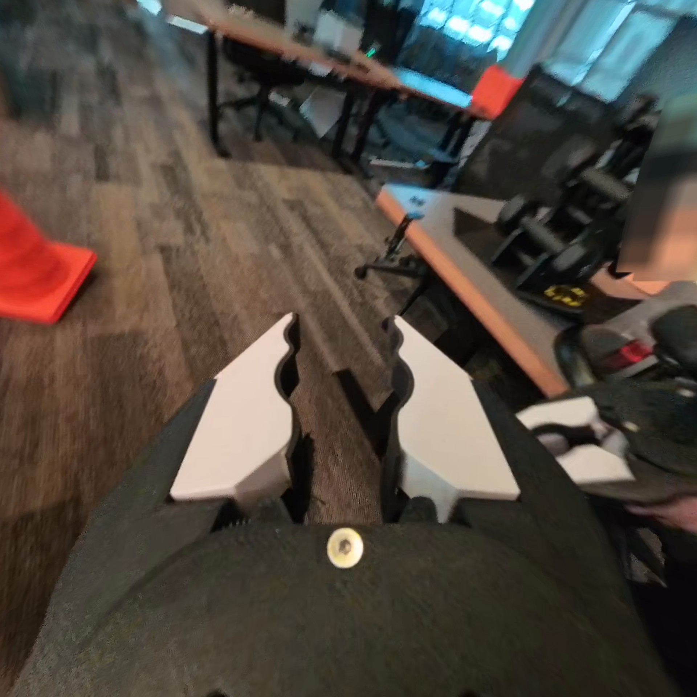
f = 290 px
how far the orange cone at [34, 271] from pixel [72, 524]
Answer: 74.4 cm
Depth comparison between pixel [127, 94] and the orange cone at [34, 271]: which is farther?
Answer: pixel [127, 94]
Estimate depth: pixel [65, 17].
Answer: 272.7 cm
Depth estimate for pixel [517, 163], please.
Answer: 126.2 cm
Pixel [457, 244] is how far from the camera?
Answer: 60.5 cm
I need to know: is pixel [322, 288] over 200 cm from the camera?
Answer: no
